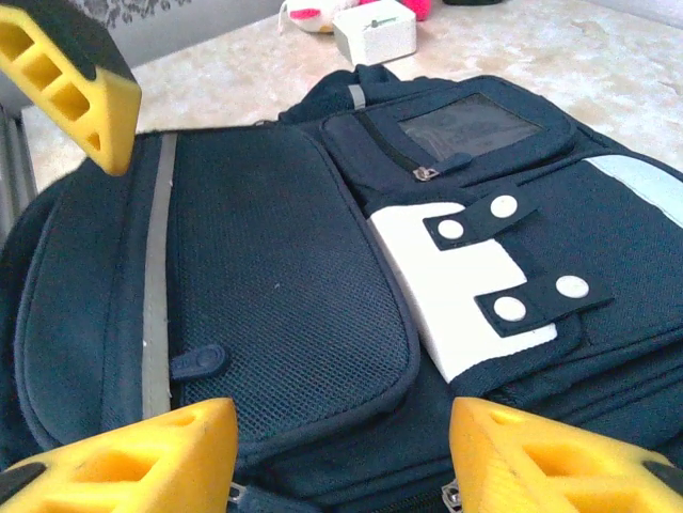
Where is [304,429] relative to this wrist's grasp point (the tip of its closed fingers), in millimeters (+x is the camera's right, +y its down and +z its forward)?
(-14, 24, 54)

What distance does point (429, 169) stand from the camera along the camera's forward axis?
0.275 meters

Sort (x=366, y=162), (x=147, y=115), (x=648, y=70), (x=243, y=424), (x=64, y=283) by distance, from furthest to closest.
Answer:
(x=147, y=115) > (x=648, y=70) > (x=366, y=162) > (x=64, y=283) > (x=243, y=424)

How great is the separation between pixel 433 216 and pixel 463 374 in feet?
0.331

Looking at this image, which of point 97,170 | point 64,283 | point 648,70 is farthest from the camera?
point 648,70

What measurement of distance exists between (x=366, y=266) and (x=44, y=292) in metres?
0.143

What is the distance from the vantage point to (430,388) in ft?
0.565

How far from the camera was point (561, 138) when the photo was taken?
0.951 feet

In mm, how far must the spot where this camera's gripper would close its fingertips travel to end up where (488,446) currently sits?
33

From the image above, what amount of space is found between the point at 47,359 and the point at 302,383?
0.329 feet

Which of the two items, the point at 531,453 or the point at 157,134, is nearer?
the point at 531,453

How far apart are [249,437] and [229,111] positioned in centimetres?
42.8

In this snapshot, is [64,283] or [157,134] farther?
[157,134]

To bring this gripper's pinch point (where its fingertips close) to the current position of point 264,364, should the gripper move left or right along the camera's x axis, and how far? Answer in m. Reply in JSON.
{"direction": "left", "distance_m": 0.031}

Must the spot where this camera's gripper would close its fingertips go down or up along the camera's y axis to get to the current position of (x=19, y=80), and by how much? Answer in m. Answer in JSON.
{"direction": "up", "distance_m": 0.097}

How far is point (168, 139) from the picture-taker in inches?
11.23

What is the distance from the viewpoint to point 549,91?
1.428ft

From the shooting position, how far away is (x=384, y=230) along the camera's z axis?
0.760 feet

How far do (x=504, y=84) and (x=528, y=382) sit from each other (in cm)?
27.2

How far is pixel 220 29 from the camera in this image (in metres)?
0.687

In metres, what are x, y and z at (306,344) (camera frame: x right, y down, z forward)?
(-0.014, 0.034, 0.170)

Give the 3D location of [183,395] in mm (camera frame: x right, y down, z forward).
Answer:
(-60, 51, 157)

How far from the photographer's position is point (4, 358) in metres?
0.172

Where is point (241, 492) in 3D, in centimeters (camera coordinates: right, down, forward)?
(-3.5, 8.0, 14.5)

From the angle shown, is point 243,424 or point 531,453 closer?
point 531,453

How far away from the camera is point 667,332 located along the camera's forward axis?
181mm

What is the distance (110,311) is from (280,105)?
0.365 meters
